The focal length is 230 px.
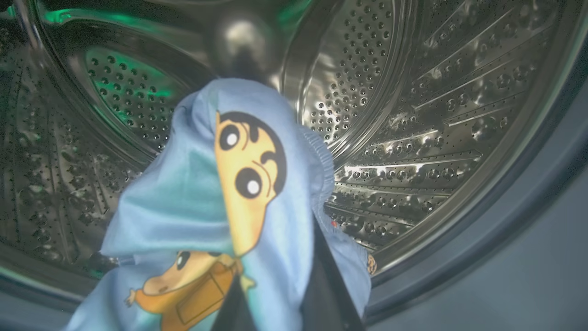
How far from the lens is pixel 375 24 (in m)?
0.344

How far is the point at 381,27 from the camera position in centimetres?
34.7

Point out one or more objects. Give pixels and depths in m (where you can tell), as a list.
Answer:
- blue cloth (206,193)
- washing machine (413,115): 0.343 m

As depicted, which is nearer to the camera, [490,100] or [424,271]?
[424,271]

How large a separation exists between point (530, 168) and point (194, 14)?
364 mm

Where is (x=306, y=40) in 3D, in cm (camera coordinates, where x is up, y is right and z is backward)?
(20.9, 1.8, -34.4)

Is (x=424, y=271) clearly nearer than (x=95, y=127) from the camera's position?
Yes

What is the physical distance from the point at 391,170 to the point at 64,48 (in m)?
0.474

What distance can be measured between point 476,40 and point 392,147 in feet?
0.548

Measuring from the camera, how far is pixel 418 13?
1.032ft

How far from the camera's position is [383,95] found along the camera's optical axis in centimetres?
39.4

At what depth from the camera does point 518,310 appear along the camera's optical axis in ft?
0.341

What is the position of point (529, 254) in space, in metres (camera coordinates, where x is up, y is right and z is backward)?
(-0.038, 0.114, -0.104)

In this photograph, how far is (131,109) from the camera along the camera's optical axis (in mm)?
332

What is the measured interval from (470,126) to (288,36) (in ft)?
0.886

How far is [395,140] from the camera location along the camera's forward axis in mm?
360

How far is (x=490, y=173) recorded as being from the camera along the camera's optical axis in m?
0.139

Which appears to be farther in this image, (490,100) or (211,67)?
(211,67)
